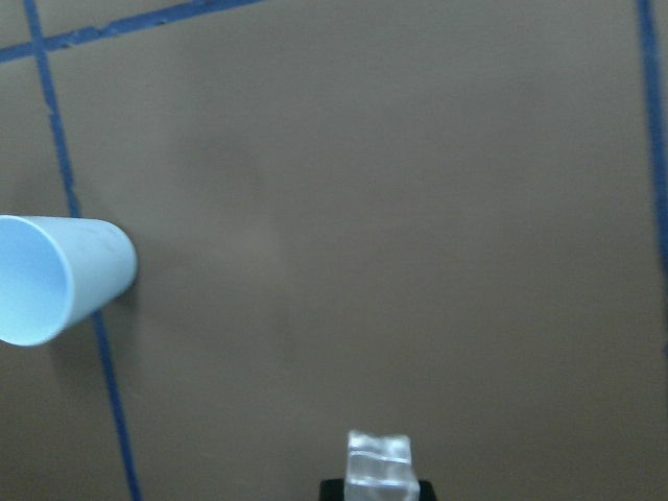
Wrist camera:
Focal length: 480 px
Find the depth of the point at 615,370.
a: 0.442 m b: 0.300 m
b
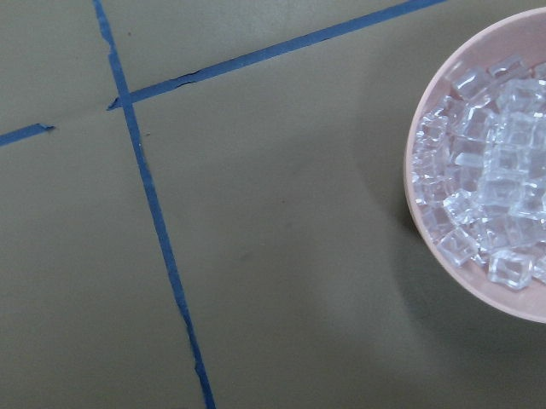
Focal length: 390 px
Find the depth of the point at 171,228.
a: 0.706 m b: 0.363 m
b
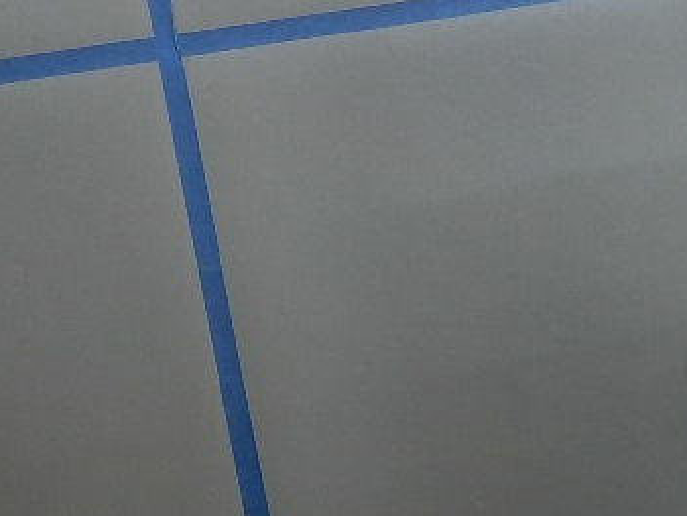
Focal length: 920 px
Find the depth of the point at 268,158.
a: 0.183 m b: 0.385 m
b
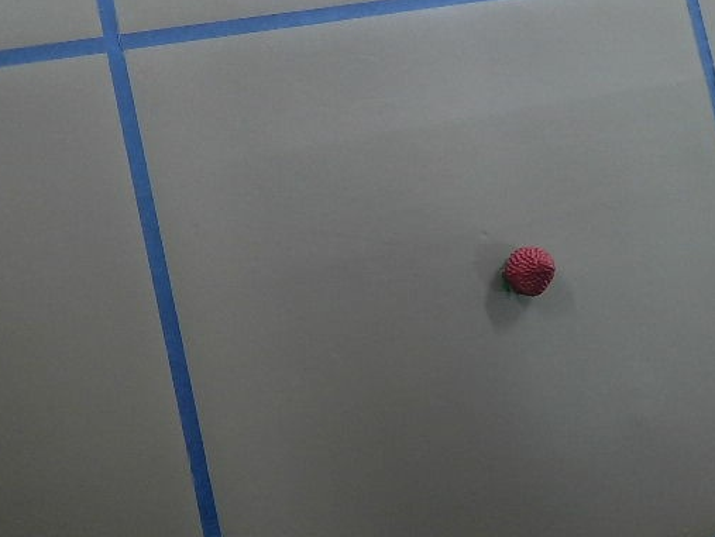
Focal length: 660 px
Find the depth of the point at 645,285.
a: 0.273 m b: 0.450 m
b
